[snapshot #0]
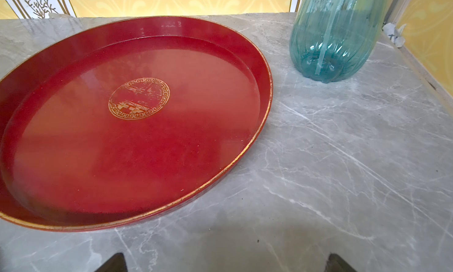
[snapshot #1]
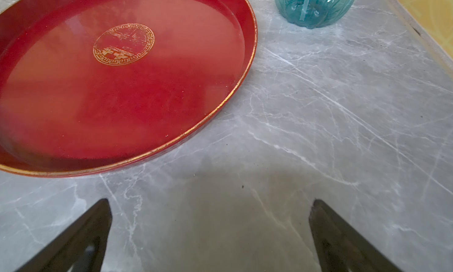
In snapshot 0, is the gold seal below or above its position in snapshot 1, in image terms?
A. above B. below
B. below
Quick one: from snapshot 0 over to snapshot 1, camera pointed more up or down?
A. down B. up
A. down
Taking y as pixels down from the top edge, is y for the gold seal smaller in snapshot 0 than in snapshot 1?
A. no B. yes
A. no
